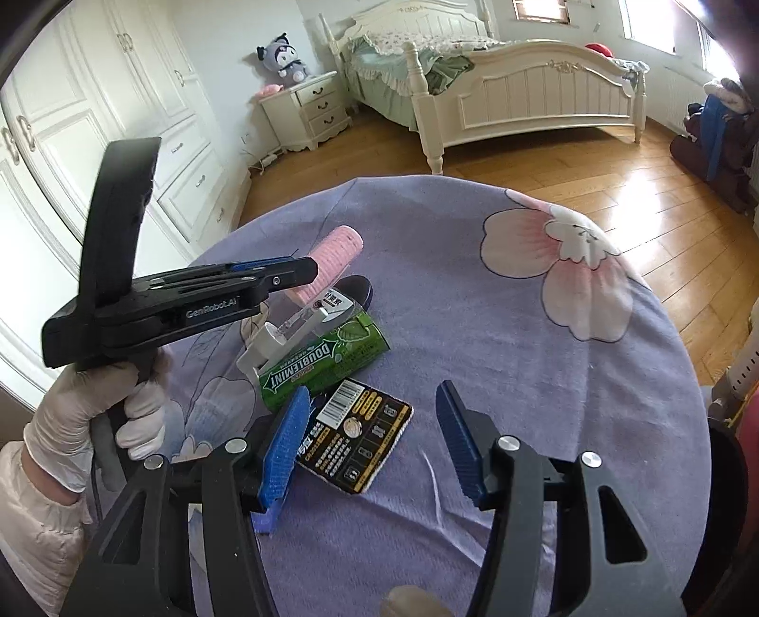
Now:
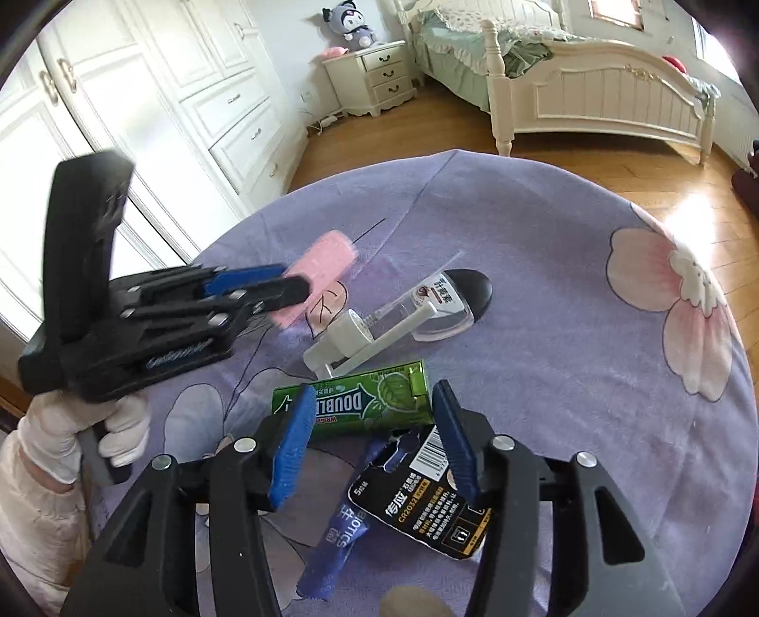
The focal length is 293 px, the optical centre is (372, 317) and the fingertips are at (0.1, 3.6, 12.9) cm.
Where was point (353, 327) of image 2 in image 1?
[269, 336]
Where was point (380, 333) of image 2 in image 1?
[289, 337]
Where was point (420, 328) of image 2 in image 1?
[318, 327]
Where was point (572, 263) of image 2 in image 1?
[447, 253]
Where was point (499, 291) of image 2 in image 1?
[382, 288]
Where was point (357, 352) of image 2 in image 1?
[274, 354]
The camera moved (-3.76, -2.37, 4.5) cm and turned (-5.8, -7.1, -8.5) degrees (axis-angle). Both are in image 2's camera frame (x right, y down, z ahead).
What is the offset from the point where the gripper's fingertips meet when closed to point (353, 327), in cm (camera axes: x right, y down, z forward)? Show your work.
Same point in image 1: (269, 336)
Lens distortion: too large to triangulate
Depth by eye ≈ 16.4 cm
Right of the camera = (x − centre x) × depth ÷ focal length = (353 − 372) × 16.4 ÷ 293 = -1.1 cm
Down from the camera = (y − centre y) × depth ÷ focal length = (327 − 317) × 16.4 ÷ 293 = 0.6 cm
Offset = (right, down, depth) − fingertips = (-1.1, 0.6, 16.4) − (0.1, 3.6, 12.9) = (-1.2, -3.0, 3.5) cm
If I closed now, would that point be between the fingertips? no
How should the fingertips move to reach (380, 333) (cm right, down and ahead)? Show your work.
Same point in image 1: (289, 337)
Lens distortion: small
Corrected for the turn = (289, 337) rotated by (5.8, 7.1, 8.5) degrees = (327, 298)
Shift in x = 327 − 380 = -53 px
Pixels from centre = 327 − 372 = -45 px
Depth = (focal length × move right − pixels from centre × move ahead) ÷ shift = (293 × (-3.76) − (-45) × 4.5) ÷ (-53) = (-1101.68 − (-202.5)) ÷ (-53) = -899.18 ÷ (-53) = 17.0 cm
Right of the camera = (x − centre x) × depth ÷ focal length = (380 − 372) × 17.0 ÷ 293 = 0.5 cm
Down from the camera = (y − centre y) × depth ÷ focal length = (333 − 317) × 17.0 ÷ 293 = 0.9 cm
Offset = (right, down, depth) − fingertips = (0.5, 0.9, 17.0) − (0.1, 3.6, 12.9) = (0.4, -2.7, 4.1) cm
If I closed now, would that point be between the fingertips? no
